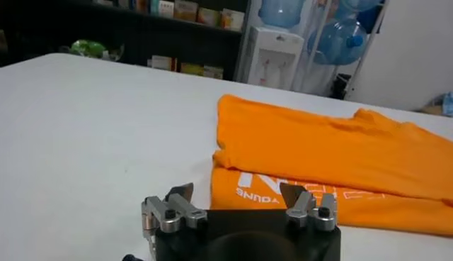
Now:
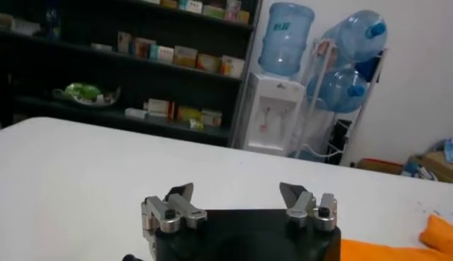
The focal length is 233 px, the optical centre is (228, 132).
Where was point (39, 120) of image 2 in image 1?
[59, 56]
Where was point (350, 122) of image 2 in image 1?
[349, 76]
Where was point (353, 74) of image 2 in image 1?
[354, 25]
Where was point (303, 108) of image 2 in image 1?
[302, 61]
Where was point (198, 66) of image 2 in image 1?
[199, 20]
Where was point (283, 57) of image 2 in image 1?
[283, 7]
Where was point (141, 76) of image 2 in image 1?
[143, 32]
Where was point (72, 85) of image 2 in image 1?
[78, 42]
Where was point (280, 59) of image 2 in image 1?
[280, 10]
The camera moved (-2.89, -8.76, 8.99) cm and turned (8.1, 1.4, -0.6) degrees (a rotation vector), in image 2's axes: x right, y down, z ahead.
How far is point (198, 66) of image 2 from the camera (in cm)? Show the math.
In image 1: (199, 20)
Lens distortion: small
With the camera's turn undone = (199, 20) rotated by (-8.1, -1.4, 0.6) degrees = (196, 58)
Shift in y = 58 - 66 = -8 px, too small to triangulate
Depth ~ 157.2 cm
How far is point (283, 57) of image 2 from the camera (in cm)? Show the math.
In image 1: (283, 7)
Lens distortion: small
With the camera's turn undone = (283, 7) rotated by (-8.1, -1.4, 0.6) degrees = (275, 48)
Shift in y = 48 - 57 = -9 px, too small to triangulate
Depth ~ 139.9 cm
